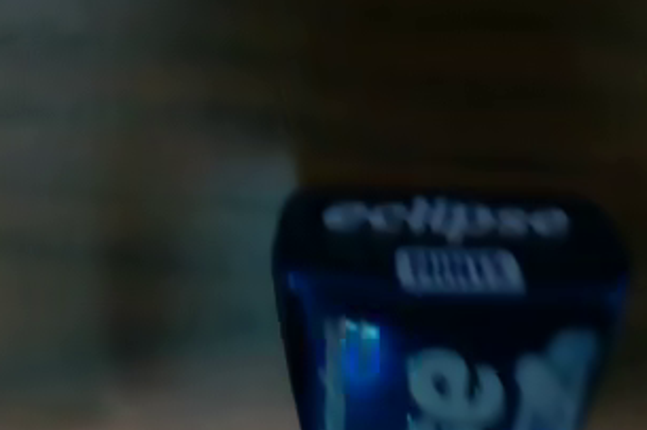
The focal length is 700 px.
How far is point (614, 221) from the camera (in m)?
0.095
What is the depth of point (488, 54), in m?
0.083
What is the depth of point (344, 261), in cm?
7.7
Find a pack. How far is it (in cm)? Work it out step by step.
Pixel: (446, 424)
Endpoints: (298, 406), (584, 406)
Size in the image = 584 − 298 = 286 px
Actual size ≈ 3.4 cm
Depth = focal length × actual size ÷ size in the image = 700 × 3.4 ÷ 286 = 8.3 cm
